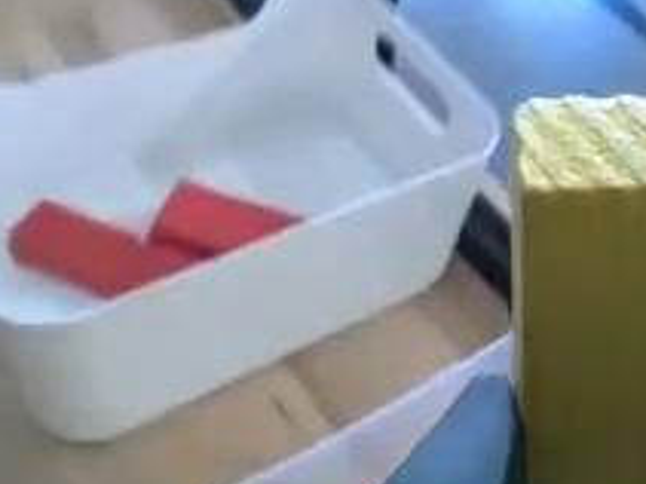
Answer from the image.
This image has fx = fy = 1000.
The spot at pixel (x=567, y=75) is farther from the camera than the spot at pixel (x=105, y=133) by 1454 mm.
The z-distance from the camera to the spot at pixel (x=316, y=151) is 482 mm.
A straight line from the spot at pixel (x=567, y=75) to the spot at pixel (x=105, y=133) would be 1589 mm long.
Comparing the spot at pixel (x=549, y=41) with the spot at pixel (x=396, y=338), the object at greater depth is the spot at pixel (x=549, y=41).
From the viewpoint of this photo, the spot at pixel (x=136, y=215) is 450 mm away.
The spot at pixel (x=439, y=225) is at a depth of 393 mm.
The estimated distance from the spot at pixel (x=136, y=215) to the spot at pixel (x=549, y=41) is 1664 mm.
